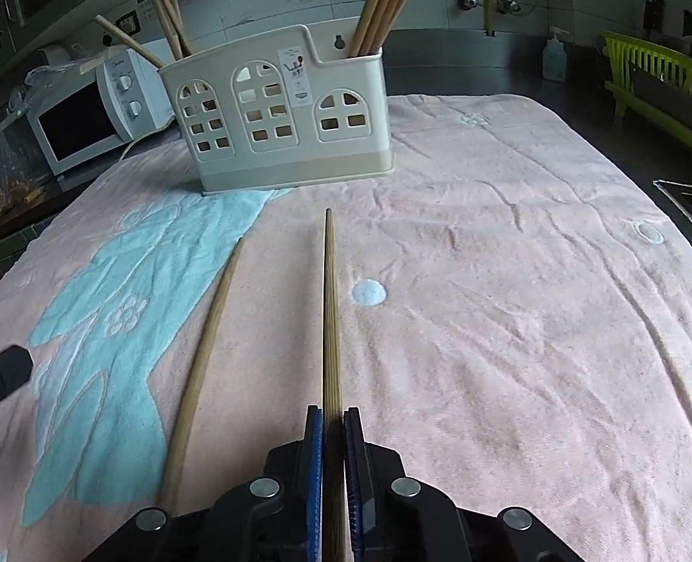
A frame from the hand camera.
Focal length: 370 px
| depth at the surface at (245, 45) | 23.8 cm. |
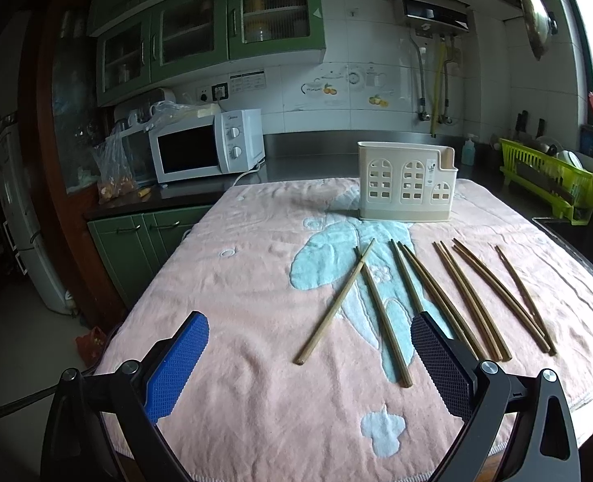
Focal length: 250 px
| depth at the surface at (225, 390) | 19.2 cm. |
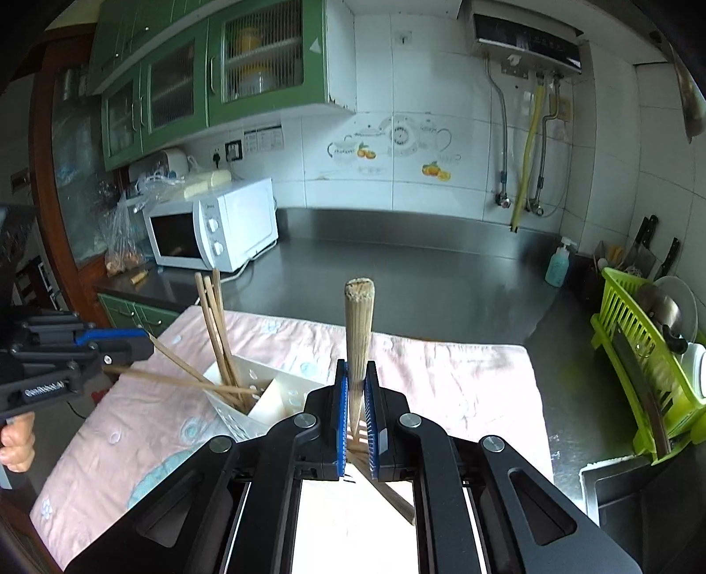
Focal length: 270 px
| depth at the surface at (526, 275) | 76.7 cm. |
